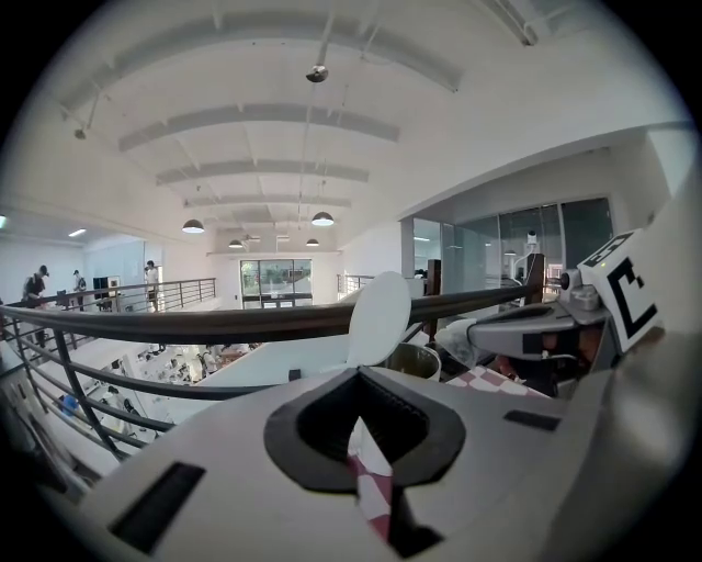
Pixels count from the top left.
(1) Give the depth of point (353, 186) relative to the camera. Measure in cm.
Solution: roughly 415.6cm
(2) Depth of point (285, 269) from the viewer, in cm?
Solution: roughly 563.3cm
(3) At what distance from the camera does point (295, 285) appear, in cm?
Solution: roughly 577.9cm
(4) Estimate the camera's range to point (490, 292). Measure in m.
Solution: roughly 0.641m
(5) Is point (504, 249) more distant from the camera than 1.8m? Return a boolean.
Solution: true
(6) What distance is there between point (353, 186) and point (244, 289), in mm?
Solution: roughly 4898mm
